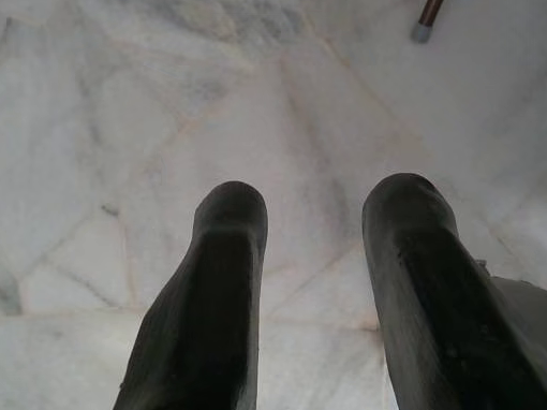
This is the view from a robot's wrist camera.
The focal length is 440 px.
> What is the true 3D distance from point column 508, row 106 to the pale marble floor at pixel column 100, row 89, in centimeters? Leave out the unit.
59.1
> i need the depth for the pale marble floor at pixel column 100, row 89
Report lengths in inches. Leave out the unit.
26.6
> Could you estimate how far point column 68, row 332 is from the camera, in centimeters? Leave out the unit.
69.3
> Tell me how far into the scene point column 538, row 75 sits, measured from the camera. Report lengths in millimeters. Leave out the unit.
575
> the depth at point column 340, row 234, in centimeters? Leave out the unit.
61.5
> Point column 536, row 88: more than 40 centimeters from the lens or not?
yes
